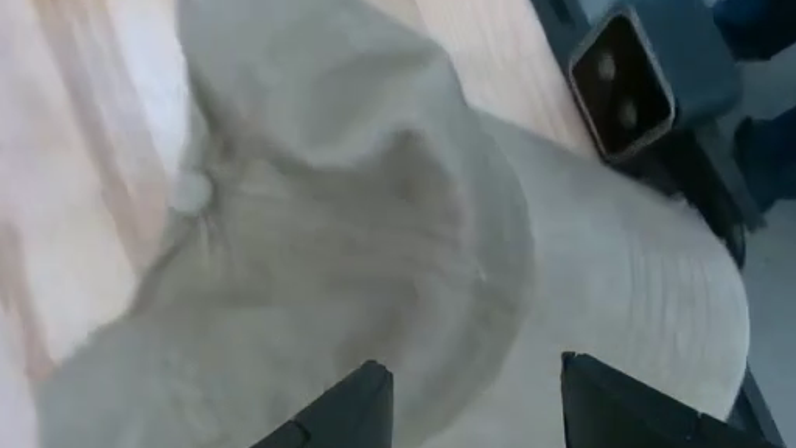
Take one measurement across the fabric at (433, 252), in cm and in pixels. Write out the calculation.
True size: about 19.9 cm
Opposite edges: (166, 235), (736, 273)
Apparent size = sqrt((736 - 166)^2 + (273 - 235)^2) = 571 px
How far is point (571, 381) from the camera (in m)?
0.099
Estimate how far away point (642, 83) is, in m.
0.164
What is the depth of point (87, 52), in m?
0.199
